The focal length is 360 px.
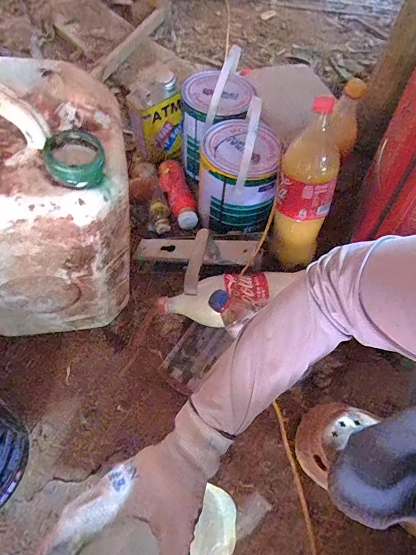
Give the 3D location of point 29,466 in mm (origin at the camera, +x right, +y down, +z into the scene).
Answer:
(-253, 268, 512)

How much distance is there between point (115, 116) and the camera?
0.467 meters

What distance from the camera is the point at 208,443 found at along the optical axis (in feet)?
1.040

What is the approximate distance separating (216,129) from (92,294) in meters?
0.378

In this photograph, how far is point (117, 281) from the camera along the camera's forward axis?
0.559 meters

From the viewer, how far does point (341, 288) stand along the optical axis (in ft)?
0.986

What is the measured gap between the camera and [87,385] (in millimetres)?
600

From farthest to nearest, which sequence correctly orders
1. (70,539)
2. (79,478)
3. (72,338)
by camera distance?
(72,338)
(79,478)
(70,539)

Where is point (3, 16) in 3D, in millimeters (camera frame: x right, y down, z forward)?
(-637, -811, 1125)

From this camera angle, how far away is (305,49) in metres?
1.206

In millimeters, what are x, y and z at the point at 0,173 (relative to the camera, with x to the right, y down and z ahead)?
(-212, -106, 370)

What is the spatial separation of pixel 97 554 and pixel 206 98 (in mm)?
721

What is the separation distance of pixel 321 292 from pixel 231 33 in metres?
1.251

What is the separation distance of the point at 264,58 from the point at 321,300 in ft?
3.680

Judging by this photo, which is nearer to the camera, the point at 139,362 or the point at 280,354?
the point at 280,354

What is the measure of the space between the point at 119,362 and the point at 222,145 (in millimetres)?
426

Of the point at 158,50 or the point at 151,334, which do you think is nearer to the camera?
the point at 151,334

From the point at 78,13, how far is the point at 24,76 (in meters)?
0.947

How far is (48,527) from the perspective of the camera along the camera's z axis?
18.38 inches

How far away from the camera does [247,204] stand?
647 mm

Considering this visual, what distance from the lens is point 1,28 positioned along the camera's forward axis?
3.612ft

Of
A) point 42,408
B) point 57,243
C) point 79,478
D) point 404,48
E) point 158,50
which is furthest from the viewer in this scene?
point 158,50

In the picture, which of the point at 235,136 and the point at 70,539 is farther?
the point at 235,136
